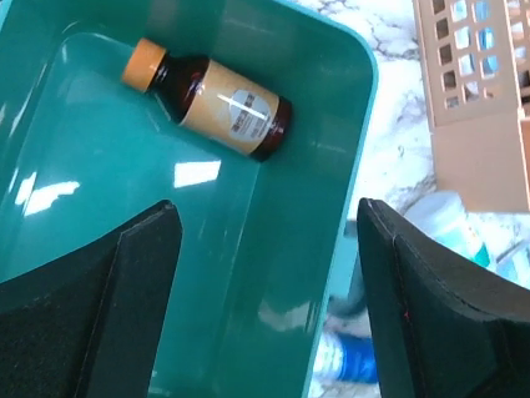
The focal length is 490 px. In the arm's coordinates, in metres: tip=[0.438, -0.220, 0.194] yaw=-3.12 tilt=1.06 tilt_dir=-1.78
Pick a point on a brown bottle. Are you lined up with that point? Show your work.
Brown bottle: at (210, 99)
Spot straight below the gripper: (171, 214)
Gap right in the picture: about 0.011 m
Gap up in the picture: about 0.065 m
Picture right, in the arm's axes = (cos(yaw), sin(yaw)) = (cos(-3.12), sin(-3.12)) = (-1.000, -0.022)
Picture up, in the arm's axes = (-sin(yaw), cos(yaw)) = (0.022, -1.000)
Move = gap right * picture right + gap up * picture up = 0.011 * (-1.000, -0.022) + 0.065 * (0.022, -1.000) = (-0.010, -0.065) m
Target = tip + move = (0.438, -0.220) + (-0.010, -0.065) = (0.428, -0.285) m
Distance to move = sqrt((-0.010)^2 + (-0.065)^2) = 0.066 m
Lined up (within 0.02 m)? 0.066 >= 0.02, so no
